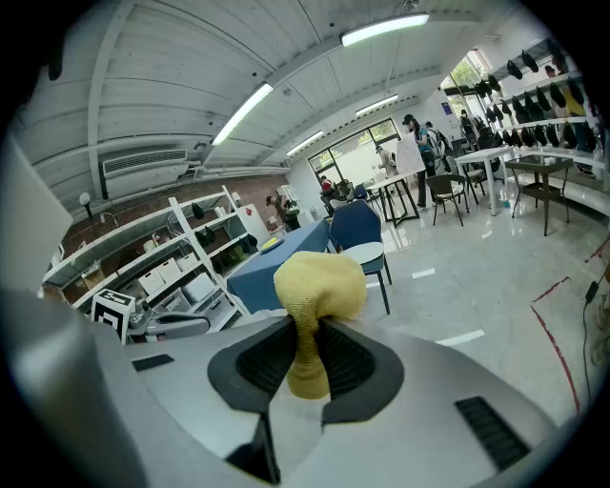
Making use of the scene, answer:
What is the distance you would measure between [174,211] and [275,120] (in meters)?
2.772

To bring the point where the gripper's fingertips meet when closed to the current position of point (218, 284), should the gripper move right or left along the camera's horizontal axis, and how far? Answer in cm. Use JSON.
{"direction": "left", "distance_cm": 128.1}

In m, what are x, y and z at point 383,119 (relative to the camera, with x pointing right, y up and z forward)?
(2.826, 4.662, 3.940)

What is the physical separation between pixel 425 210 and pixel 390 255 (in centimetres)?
147.9

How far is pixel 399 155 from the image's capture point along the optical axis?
2.027 meters

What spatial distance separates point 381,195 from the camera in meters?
2.401

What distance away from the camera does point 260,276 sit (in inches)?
32.12

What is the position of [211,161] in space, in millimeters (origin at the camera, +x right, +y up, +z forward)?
(-2266, 1969, 2729)

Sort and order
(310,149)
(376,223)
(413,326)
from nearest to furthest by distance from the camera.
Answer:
(413,326) → (376,223) → (310,149)

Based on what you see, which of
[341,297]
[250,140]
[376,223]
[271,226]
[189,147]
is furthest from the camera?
[271,226]

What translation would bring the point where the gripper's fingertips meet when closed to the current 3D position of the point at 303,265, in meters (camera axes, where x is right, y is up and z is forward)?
(0.004, 0.036, 0.011)

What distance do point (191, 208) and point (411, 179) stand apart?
19.911ft

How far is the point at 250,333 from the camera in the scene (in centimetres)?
7.6

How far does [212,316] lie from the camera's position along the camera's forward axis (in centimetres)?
167.5

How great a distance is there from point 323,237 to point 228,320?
2075mm

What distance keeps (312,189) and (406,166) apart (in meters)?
4.010

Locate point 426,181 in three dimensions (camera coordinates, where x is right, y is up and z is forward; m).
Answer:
(1.568, 0.838, 1.480)

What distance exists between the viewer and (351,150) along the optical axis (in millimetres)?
4911

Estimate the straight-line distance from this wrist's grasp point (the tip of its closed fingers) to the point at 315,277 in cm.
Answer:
3.1

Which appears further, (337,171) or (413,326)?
(337,171)

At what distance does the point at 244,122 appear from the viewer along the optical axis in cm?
215.4

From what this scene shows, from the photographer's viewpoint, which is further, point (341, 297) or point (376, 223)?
point (376, 223)

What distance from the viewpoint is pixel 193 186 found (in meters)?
2.479

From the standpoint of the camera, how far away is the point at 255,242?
2.624m

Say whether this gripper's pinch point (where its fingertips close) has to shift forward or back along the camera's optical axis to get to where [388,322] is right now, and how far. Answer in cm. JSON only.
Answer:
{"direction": "forward", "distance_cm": 82.6}

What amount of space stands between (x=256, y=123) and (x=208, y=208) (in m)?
2.051

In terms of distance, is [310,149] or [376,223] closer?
[376,223]
